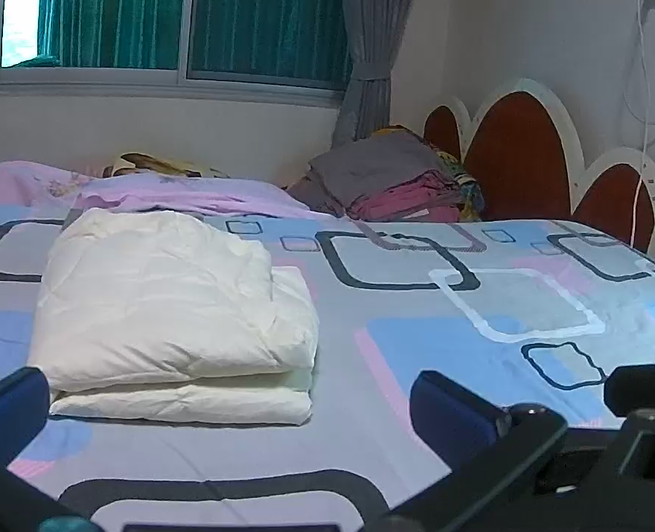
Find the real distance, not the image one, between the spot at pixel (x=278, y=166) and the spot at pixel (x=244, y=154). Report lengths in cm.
About 16.6 centimetres, straight-line.
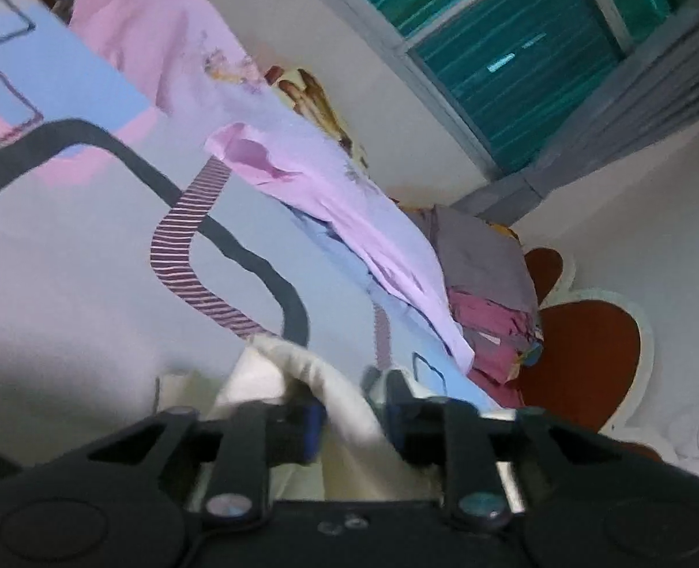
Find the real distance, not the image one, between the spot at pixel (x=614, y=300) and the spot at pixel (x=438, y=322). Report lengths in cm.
About 126.8 centimetres, straight-line.
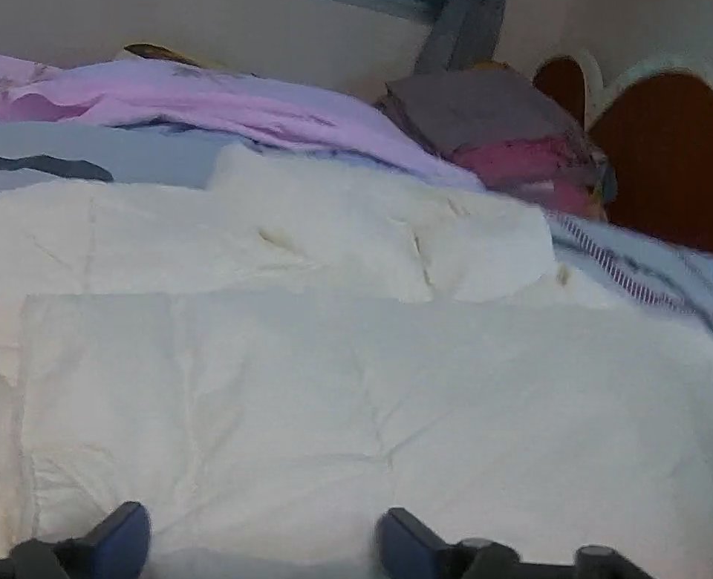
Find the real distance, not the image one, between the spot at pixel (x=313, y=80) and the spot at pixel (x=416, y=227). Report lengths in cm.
About 158.5 centimetres, straight-line.
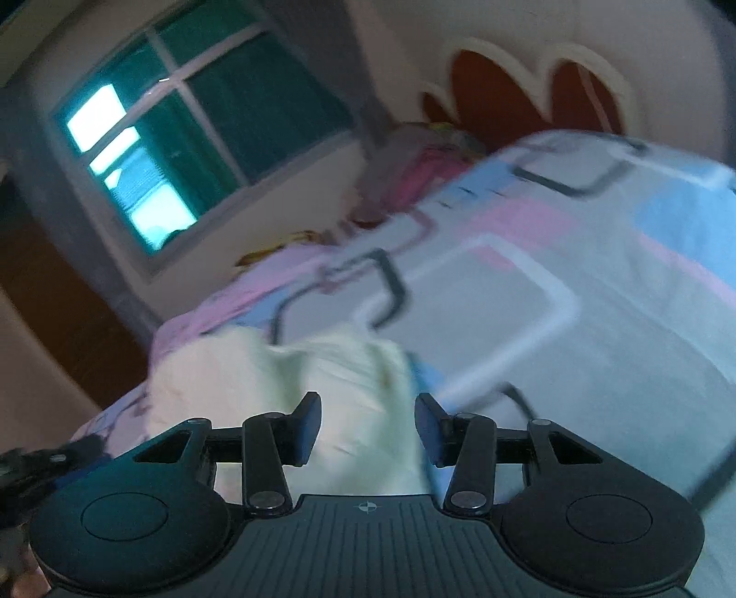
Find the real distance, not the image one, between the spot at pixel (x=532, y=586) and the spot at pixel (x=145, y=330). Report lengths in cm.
About 236.5 centimetres, straight-line.
